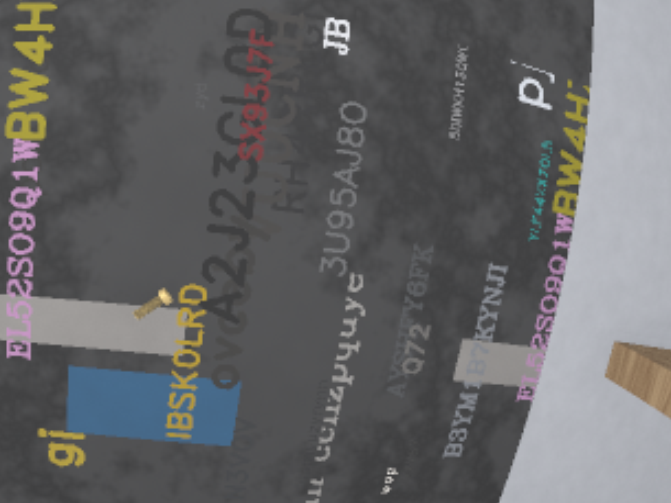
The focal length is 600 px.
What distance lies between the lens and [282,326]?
34.7cm

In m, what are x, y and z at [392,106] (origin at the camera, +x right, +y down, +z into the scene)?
(0.036, -0.084, 0.344)

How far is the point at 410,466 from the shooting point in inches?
15.20

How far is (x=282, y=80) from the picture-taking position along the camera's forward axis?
1.068 ft

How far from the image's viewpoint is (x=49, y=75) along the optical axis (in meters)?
0.291

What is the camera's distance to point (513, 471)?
4.806 feet

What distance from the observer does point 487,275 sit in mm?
377

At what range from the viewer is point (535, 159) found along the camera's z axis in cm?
37.4

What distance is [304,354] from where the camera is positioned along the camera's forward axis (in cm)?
35.3

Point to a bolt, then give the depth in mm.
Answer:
(155,304), 319 mm
